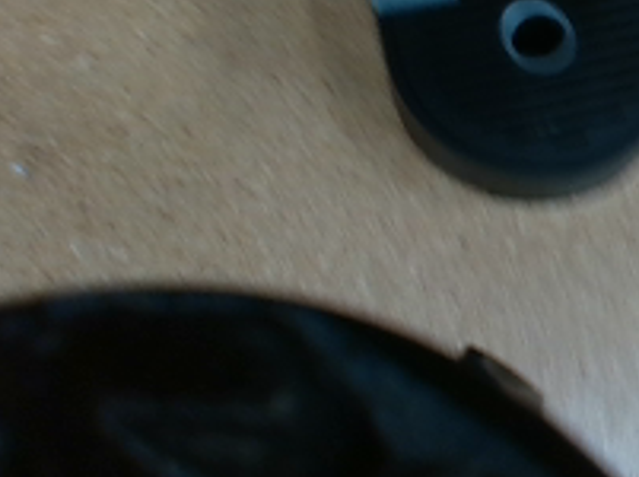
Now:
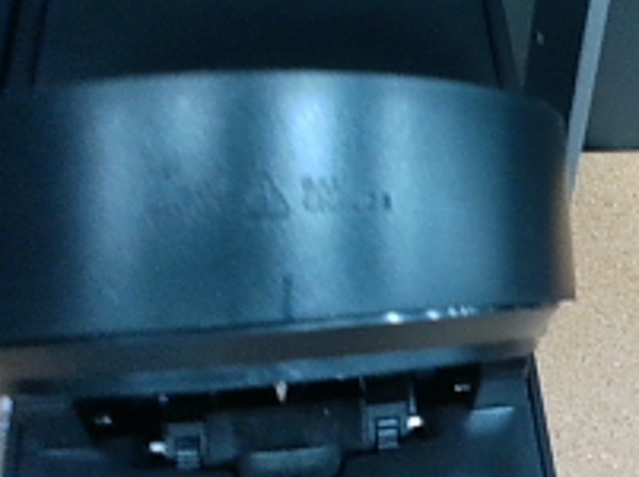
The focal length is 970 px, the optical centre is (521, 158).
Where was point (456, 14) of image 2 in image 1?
out of view
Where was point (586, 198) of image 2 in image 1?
out of view
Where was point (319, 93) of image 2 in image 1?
out of view
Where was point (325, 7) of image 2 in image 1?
out of view
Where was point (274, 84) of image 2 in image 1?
out of view
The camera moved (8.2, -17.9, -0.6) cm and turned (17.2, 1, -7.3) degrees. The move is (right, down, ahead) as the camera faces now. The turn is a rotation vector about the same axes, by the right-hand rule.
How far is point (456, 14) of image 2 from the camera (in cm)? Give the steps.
In image 1: out of view, so can't triangulate
Depth by eye ≈ 26.0 cm
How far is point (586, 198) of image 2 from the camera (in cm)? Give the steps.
In image 1: out of view, so can't triangulate
Depth by eye ≈ 61.0 cm
